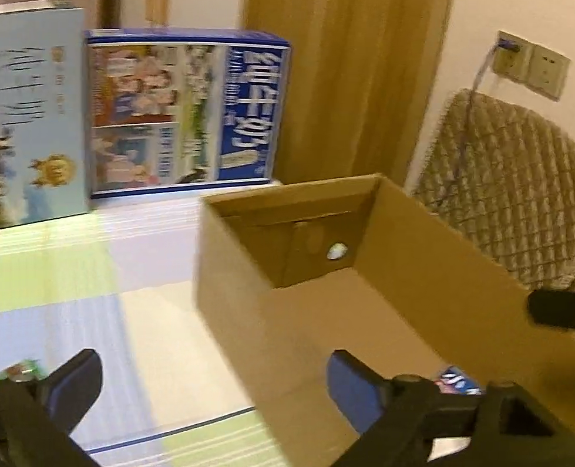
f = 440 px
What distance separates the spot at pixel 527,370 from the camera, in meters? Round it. Roughly 0.35 m from the viewpoint.
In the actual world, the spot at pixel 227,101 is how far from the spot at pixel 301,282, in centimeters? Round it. approx 27 cm
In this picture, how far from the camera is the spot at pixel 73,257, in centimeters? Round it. The spot at pixel 73,257 sits about 47 cm away.
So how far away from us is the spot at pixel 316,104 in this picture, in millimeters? Estimated at 799 mm.
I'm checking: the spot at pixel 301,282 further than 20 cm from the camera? Yes
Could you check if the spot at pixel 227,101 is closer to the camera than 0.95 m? Yes
